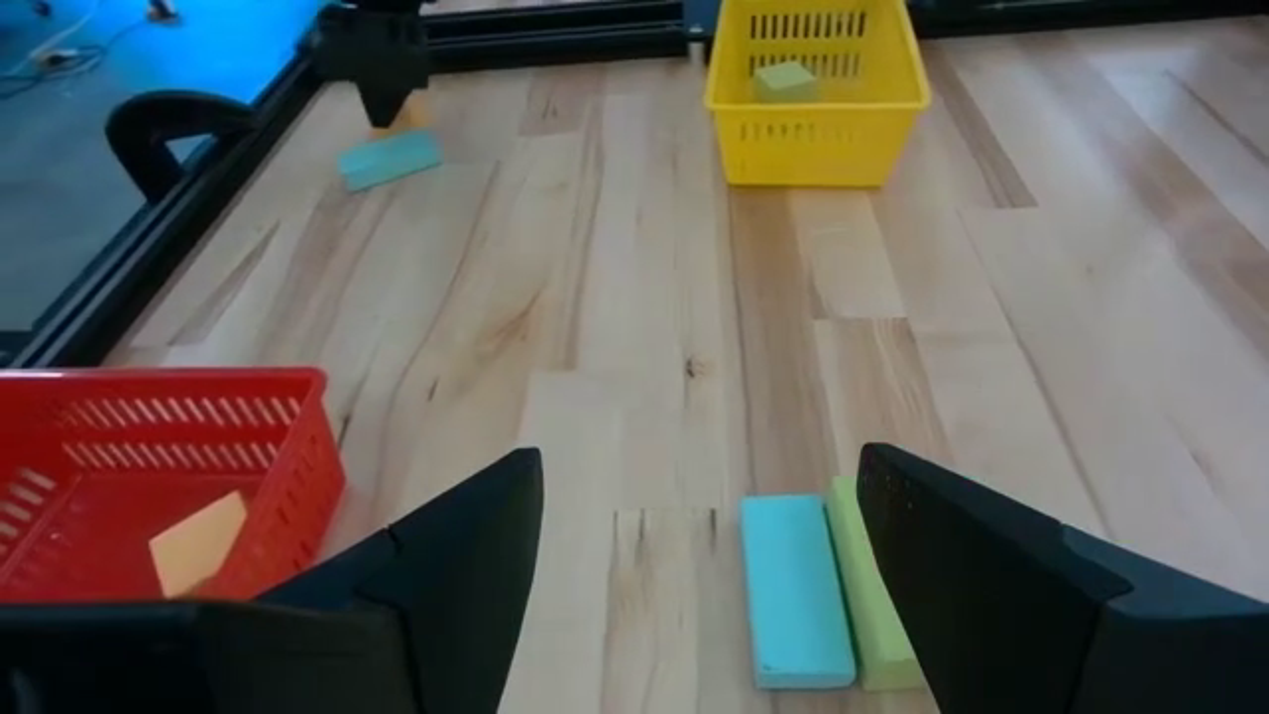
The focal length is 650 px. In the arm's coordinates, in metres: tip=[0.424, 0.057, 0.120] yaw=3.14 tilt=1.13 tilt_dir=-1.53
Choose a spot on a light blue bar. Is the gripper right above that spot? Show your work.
Light blue bar: pixel (796, 592)
Spot straight below the gripper: (710, 707)
Offset right in the picture ≈ 0.030 m
Offset up in the picture ≈ 0.028 m
Picture right, in the arm's axes = (cos(yaw), sin(yaw)) = (cos(3.14), sin(3.14)) = (-1.000, 0.002)
Picture up, in the arm's axes = (-sin(yaw), cos(yaw)) = (-0.002, -1.000)
Move = offset right × picture right + offset up × picture up = 0.030 × (-1.000, 0.002) + 0.028 × (-0.002, -1.000) = (-0.030, -0.028) m
New position = tip + move = (0.424, 0.057) + (-0.030, -0.028) = (0.394, 0.029) m
Length of the move = √((-0.030)² + (-0.028)²) = 0.041 m
Lined up (within 0.02 m)? 0.041 ≥ 0.02, so no
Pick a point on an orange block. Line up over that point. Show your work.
Orange block: pixel (199, 540)
Spot straight below the gripper: (710, 707)
Offset right in the picture ≈ -0.169 m
Offset up in the picture ≈ 0.045 m
Picture right, in the arm's axes = (cos(yaw), sin(yaw)) = (cos(3.14), sin(3.14)) = (-1.000, 0.002)
Picture up, in the arm's axes = (-sin(yaw), cos(yaw)) = (-0.002, -1.000)
Move = offset right × picture right + offset up × picture up = -0.169 × (-1.000, 0.002) + 0.045 × (-0.002, -1.000) = (0.169, -0.045) m
New position = tip + move = (0.424, 0.057) + (0.169, -0.045) = (0.593, 0.012) m
Length of the move = √(0.169² + (-0.045)²) = 0.175 m
Lined up before moving (within 0.02 m)? 0.175 ≥ 0.02, so no
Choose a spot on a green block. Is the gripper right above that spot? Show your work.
Green block: pixel (786, 80)
Spot straight below the gripper: (710, 707)
Offset right in the picture ≈ 0.071 m
Offset up in the picture ≈ 0.333 m
Picture right, in the arm's axes = (cos(yaw), sin(yaw)) = (cos(3.14), sin(3.14)) = (-1.000, 0.002)
Picture up, in the arm's axes = (-sin(yaw), cos(yaw)) = (-0.002, -1.000)
Move = offset right × picture right + offset up × picture up = 0.071 × (-1.000, 0.002) + 0.333 × (-0.002, -1.000) = (-0.072, -0.333) m
New position = tip + move = (0.424, 0.057) + (-0.072, -0.333) = (0.352, -0.276) m
Length of the move = √((-0.072)² + (-0.333)²) = 0.341 m
Lined up (within 0.02 m)? 0.341 ≥ 0.02, so no
